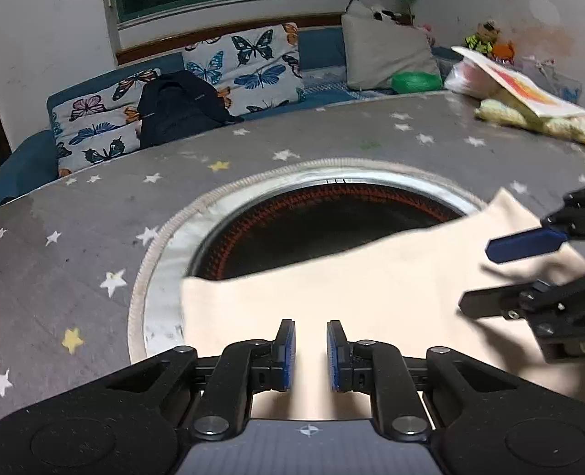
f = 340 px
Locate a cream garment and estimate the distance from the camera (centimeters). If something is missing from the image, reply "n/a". (354,290), 21.1 centimeters
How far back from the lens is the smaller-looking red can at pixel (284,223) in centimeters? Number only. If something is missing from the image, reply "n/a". n/a
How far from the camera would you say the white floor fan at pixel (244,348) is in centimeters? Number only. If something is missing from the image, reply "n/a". n/a
